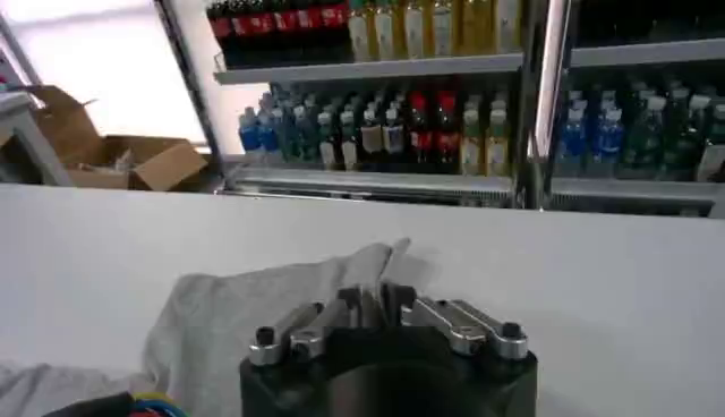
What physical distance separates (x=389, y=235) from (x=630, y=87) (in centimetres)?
100.5

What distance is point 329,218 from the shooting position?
1.000ft

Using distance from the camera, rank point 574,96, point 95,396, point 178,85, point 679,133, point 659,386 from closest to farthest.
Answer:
point 659,386 < point 95,396 < point 679,133 < point 574,96 < point 178,85

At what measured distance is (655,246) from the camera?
23.2 centimetres

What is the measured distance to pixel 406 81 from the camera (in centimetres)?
119.0

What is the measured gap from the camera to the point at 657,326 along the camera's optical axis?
0.188 m

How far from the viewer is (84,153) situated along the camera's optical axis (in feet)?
7.520

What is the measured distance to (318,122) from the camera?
116.4cm

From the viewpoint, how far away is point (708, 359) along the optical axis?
0.171 m

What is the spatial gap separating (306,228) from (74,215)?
0.825ft

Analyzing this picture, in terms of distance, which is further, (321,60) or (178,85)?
(178,85)

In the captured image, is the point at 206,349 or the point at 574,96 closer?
the point at 206,349

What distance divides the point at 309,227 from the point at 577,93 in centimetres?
99.5

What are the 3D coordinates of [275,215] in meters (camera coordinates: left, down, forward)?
(0.077, 0.000, 0.318)

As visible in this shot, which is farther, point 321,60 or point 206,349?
point 321,60

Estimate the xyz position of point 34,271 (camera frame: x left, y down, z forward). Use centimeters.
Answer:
(26.9, 4.5, 30.0)

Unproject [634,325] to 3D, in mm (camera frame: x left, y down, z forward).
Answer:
(-137, 56, 190)

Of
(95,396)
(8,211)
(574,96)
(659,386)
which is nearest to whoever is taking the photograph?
(659,386)

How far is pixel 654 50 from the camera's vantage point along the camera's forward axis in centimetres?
77.7

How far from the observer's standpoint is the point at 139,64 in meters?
2.020

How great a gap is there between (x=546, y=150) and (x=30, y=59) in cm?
292.6

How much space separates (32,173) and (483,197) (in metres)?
2.467

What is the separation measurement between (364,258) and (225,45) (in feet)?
3.600
